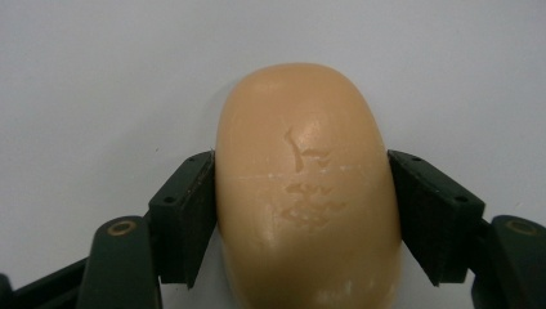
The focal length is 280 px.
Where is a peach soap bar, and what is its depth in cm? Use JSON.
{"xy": [309, 225], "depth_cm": 7.0}
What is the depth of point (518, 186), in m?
0.107
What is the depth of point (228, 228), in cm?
7.5
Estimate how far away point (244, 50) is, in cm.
12.4
